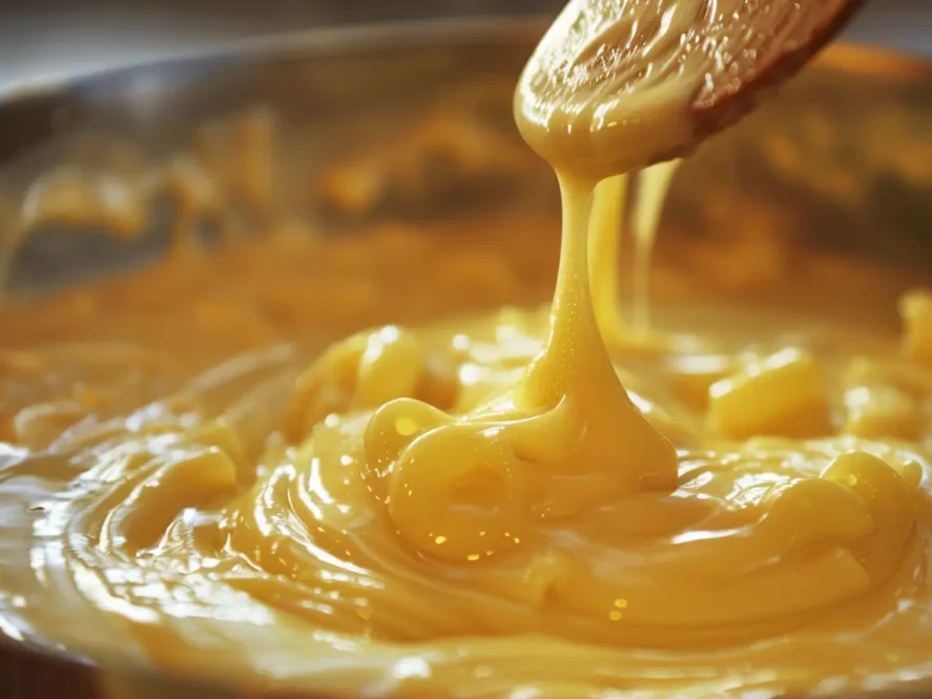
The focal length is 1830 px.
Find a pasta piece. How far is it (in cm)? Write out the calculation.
Pixel: (771, 398)
Endpoints: (709, 410), (824, 389)
Apparent size = sqrt((824 - 709)^2 + (410 - 389)^2) = 117 px
Actual size: about 2.5 cm
Distance = focal length * actual size / apparent size = 1830 * 2.5 / 117 = 39.1 cm
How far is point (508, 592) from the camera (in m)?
0.319
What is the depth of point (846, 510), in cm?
32.9
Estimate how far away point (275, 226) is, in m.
0.501
